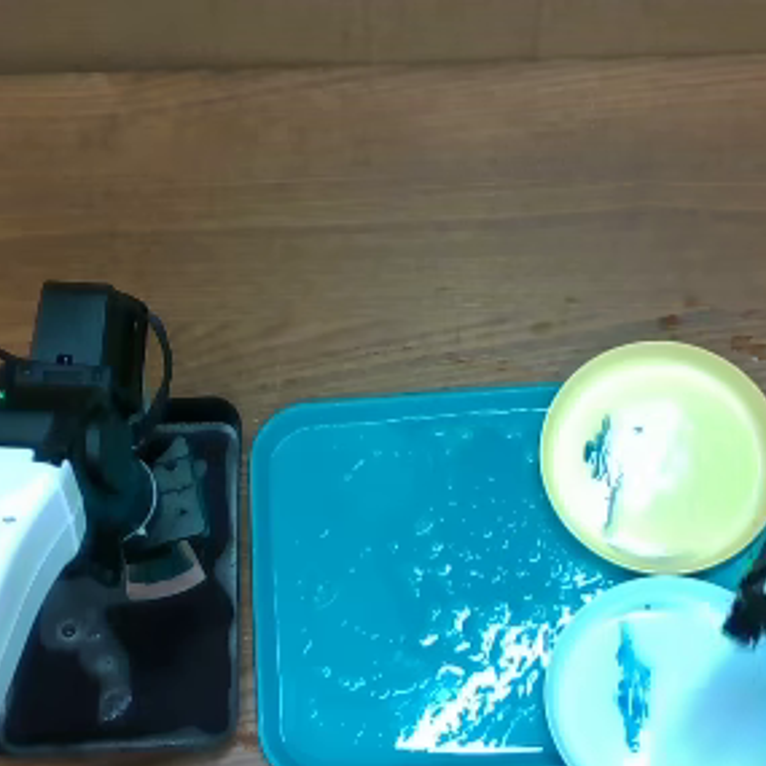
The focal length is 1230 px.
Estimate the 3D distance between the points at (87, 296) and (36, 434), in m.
0.118
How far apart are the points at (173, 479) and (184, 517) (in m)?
0.025
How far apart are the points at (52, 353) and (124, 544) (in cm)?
13.9
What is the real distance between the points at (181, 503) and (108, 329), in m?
0.134
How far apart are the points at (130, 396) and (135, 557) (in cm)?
13.2
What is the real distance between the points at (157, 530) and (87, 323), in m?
0.152
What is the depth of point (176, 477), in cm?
75.3
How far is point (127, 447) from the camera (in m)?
0.625
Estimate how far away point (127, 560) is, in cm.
74.9
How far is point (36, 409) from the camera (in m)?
0.570
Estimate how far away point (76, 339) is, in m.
0.643
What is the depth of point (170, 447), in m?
0.757
